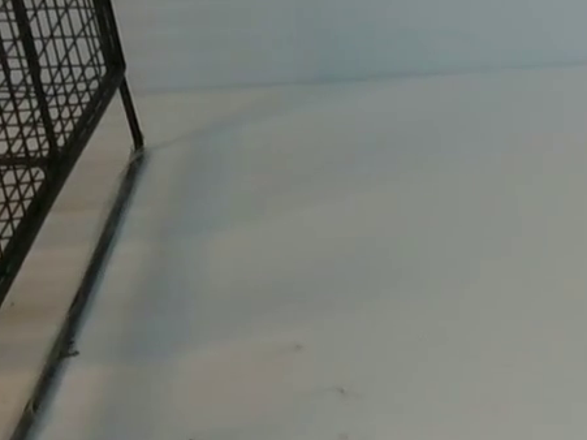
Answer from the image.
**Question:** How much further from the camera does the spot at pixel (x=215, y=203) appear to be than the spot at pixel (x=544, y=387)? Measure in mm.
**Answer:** approx. 138 millimetres

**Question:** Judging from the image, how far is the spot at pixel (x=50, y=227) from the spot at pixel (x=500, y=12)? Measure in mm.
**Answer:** approx. 231 millimetres

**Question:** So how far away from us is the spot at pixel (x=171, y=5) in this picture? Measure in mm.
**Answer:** approx. 591 millimetres

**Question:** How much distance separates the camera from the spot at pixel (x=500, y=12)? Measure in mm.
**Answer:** approx. 570 millimetres

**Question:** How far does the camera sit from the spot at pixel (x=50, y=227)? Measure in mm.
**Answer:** approx. 525 millimetres

